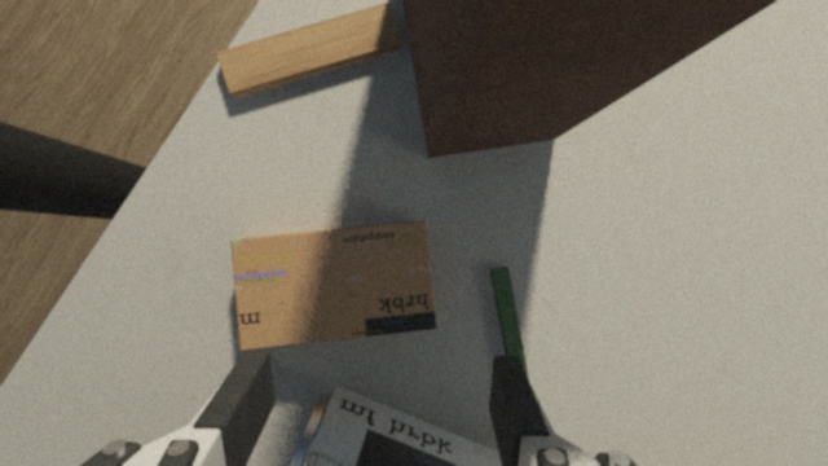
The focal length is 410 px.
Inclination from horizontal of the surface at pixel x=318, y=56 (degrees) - 0°
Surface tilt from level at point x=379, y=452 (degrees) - 47°
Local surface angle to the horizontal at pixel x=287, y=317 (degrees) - 0°
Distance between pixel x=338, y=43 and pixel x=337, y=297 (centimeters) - 13.9 centimetres
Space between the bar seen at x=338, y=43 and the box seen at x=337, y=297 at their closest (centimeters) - 8.0 centimetres
